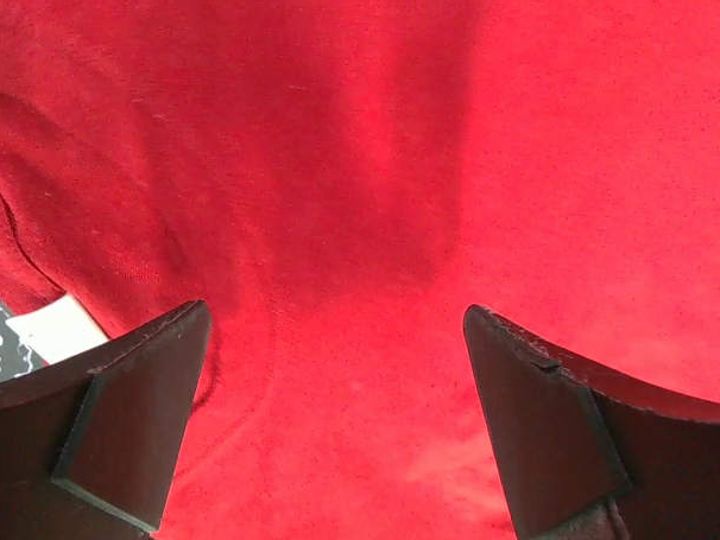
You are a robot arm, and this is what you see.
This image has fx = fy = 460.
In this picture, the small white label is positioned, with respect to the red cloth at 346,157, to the left.
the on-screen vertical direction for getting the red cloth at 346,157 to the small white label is down
